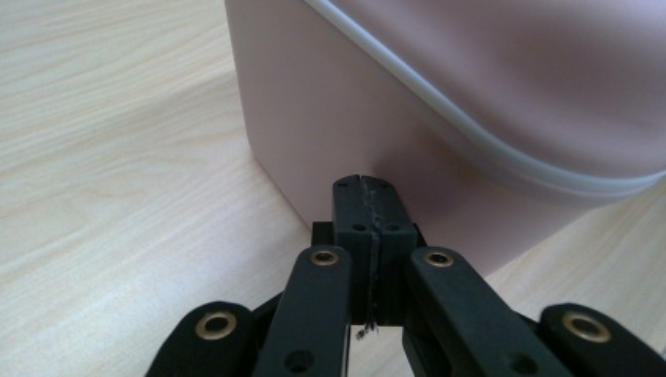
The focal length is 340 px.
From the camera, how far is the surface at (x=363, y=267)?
About 0.081m.
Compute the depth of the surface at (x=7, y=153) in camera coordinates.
About 0.199m.
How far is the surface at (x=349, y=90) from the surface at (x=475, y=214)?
About 0.045m.
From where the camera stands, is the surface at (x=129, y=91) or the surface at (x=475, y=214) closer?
The surface at (x=475, y=214).
